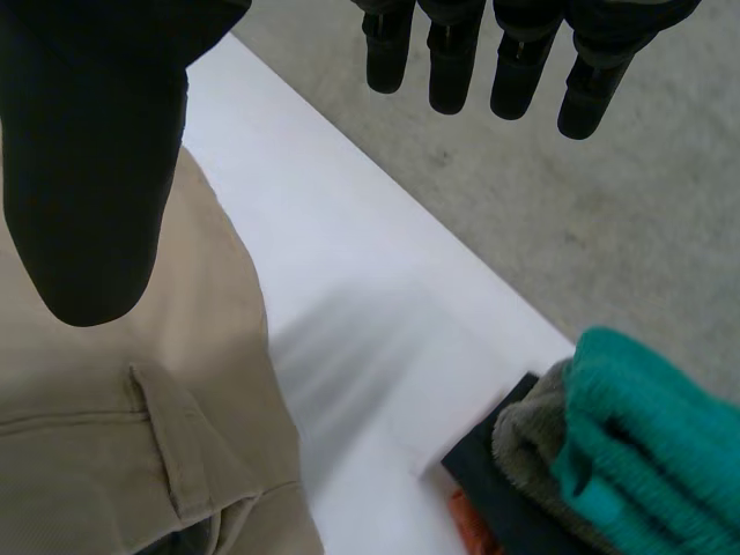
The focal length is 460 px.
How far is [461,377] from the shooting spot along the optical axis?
1.486ft

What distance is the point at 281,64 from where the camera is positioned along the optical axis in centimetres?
70.5

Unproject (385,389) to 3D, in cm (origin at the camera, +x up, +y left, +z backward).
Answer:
(-9.8, -1.7, -38.8)

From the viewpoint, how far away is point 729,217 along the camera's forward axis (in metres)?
0.517

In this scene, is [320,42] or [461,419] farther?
[320,42]

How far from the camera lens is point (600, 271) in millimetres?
600

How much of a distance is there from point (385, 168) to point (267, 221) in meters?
0.280

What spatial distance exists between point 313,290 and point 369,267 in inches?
3.58

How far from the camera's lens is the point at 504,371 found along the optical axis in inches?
19.79

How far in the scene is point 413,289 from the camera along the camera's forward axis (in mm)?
515

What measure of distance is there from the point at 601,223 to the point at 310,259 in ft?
1.248

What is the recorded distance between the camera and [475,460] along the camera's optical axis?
278 mm

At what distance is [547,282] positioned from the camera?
0.637 metres

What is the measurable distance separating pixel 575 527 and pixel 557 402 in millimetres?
70

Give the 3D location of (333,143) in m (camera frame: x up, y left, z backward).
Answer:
(0.187, 0.046, -0.655)

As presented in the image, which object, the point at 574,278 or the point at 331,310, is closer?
the point at 331,310

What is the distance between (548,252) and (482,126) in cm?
19.3

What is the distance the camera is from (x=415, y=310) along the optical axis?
48.9cm

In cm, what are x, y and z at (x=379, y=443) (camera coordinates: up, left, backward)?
(-12.9, -1.1, -34.7)

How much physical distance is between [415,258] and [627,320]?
30.4cm

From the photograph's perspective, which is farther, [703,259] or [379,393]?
[703,259]
